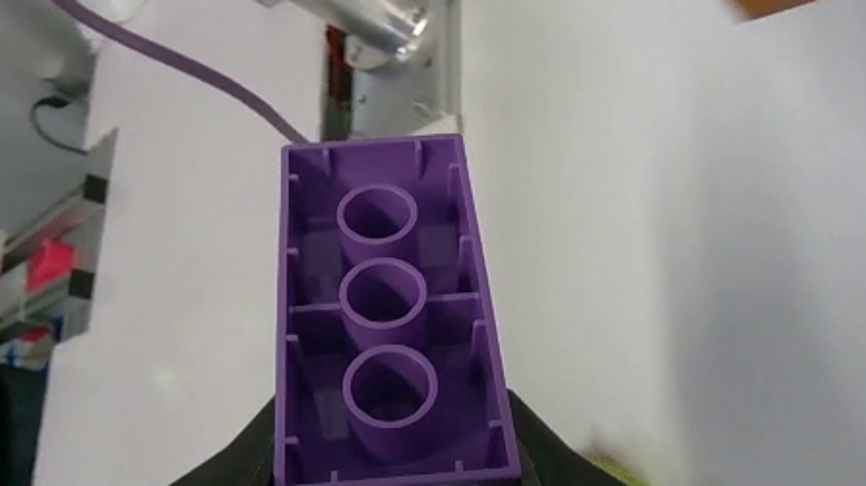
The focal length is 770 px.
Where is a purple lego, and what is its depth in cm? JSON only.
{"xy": [390, 376], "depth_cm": 11.0}
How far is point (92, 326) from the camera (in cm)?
78.5
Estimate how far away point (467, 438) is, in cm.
10.9
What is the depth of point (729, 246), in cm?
30.7
